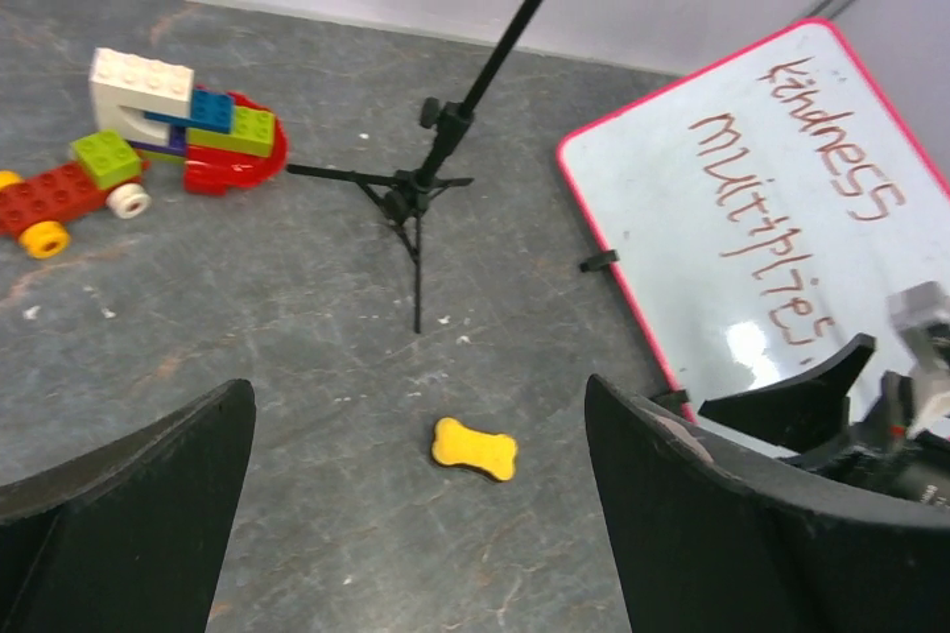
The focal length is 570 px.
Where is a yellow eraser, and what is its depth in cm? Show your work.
Location: (463, 447)
Opposite edges: (435, 438), (514, 460)
Apparent span = √((514 − 435)² + (460 − 438)²) = 82 px
Actual span ≈ 6.9 cm
Depth = focal length × actual span ÷ apparent span = 570 × 6.9 ÷ 82 = 48.0 cm
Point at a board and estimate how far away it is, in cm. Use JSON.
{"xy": [771, 203], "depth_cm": 55.5}
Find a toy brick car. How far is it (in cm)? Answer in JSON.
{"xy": [36, 203], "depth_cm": 39.1}
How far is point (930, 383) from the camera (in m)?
0.305
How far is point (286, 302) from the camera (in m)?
0.464
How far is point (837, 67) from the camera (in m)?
0.557
